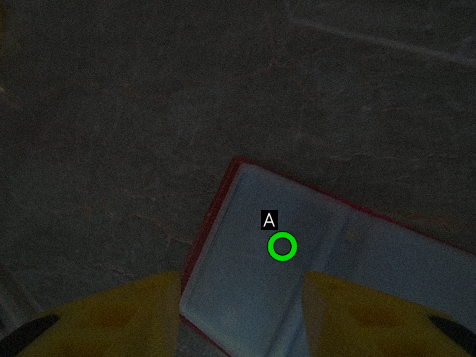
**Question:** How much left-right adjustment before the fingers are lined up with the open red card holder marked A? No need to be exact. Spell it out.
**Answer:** Right twenty-two millimetres

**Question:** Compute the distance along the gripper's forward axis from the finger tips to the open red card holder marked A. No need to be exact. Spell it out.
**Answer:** Fifty-four millimetres

